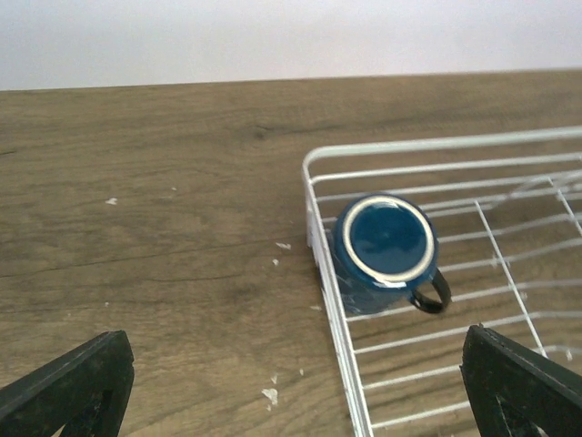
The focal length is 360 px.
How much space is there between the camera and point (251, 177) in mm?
402

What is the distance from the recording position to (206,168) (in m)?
0.400

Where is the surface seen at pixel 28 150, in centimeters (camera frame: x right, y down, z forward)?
(-28.9, -7.7, 38.3)

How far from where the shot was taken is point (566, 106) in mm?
520

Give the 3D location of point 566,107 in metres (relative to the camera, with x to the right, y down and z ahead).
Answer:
(0.399, -0.167, 0.518)

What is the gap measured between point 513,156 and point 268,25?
35.1 cm

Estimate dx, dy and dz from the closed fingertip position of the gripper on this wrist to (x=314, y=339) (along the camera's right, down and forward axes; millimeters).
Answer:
(18, 75, 237)

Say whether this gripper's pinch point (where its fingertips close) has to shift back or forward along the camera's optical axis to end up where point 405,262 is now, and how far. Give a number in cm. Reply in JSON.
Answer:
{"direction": "forward", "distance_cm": 17.2}

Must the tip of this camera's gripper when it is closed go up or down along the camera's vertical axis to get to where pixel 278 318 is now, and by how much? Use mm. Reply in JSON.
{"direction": "down", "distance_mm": 56}

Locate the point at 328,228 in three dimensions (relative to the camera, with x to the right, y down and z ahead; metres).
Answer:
(0.036, 0.008, 0.383)

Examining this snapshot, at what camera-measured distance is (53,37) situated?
370 mm

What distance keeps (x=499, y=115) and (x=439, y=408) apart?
39.6 cm

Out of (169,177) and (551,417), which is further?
(169,177)

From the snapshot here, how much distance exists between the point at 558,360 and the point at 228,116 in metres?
0.444

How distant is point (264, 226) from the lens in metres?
0.377

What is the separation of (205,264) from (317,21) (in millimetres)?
303

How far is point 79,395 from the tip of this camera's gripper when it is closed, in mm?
50

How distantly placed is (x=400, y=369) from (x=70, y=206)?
14.27 inches

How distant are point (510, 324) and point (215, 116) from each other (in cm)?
40.1

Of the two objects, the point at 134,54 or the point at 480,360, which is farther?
the point at 134,54

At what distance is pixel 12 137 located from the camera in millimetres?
388

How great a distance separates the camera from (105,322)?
0.316 metres

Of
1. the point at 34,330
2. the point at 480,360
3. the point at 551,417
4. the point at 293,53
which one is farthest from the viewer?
the point at 293,53

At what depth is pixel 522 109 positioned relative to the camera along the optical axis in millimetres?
506

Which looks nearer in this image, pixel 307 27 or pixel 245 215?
pixel 245 215

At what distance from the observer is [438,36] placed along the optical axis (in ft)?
1.516

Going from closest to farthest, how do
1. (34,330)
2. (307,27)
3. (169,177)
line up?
(34,330), (169,177), (307,27)
